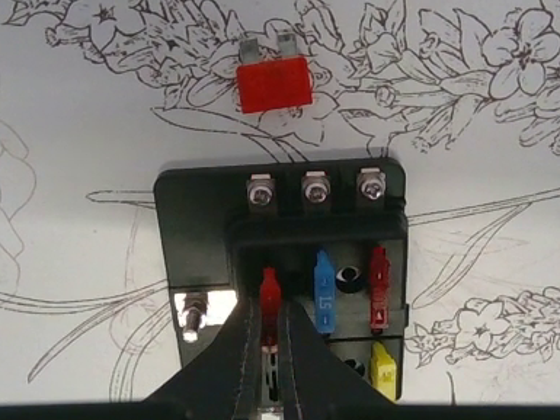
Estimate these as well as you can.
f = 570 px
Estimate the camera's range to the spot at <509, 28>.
0.15 meters
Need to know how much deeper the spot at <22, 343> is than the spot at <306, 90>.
0.03 meters
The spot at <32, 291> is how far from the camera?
0.18 meters
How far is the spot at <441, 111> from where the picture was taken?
0.16 meters
